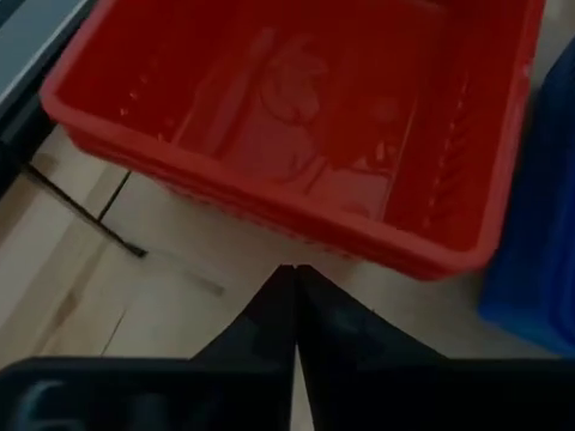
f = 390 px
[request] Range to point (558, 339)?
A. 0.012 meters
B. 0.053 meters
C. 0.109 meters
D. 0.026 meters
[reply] C
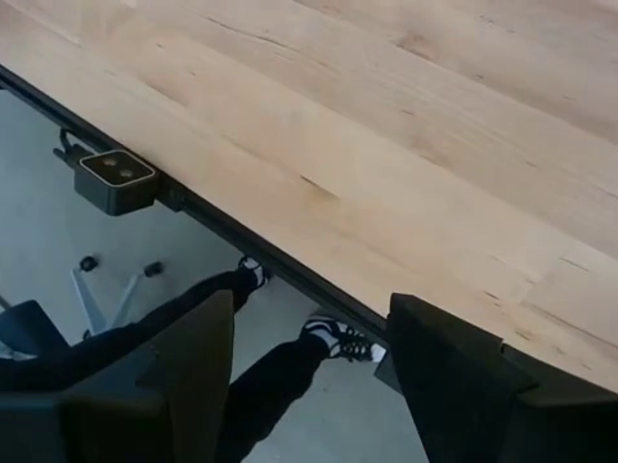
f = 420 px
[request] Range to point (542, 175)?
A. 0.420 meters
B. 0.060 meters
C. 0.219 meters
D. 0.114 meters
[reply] C
